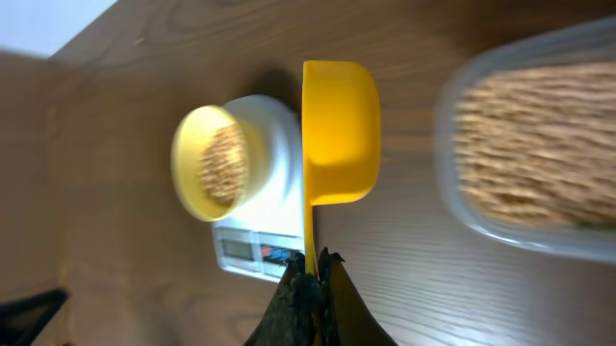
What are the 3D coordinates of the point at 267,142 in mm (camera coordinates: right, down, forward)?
(-40, -30, 331)

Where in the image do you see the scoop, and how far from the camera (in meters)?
(339,130), 0.111 meters

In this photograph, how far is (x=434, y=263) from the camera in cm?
27.6

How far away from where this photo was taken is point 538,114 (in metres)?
0.19

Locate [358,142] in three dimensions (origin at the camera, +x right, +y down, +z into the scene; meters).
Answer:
(0.019, -0.010, 0.113)

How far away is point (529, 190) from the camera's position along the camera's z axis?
0.616 feet

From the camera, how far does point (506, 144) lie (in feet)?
0.64

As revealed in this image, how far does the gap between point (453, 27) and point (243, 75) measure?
0.827 feet

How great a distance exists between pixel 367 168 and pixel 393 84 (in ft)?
0.66

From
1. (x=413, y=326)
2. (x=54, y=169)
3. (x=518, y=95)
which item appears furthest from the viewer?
(x=54, y=169)

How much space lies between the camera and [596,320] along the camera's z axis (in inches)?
8.45

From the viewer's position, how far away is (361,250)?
0.32 m

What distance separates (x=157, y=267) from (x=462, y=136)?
0.55 metres

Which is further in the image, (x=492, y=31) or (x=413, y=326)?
(x=413, y=326)

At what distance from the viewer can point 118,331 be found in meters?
0.68

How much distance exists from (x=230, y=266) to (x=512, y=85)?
14.53 inches

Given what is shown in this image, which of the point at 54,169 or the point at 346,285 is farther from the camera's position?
the point at 54,169

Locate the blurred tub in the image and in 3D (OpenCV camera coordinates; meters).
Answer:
[534,155], at (0.140, -0.010, 0.188)

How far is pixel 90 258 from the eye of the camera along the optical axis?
0.75 meters
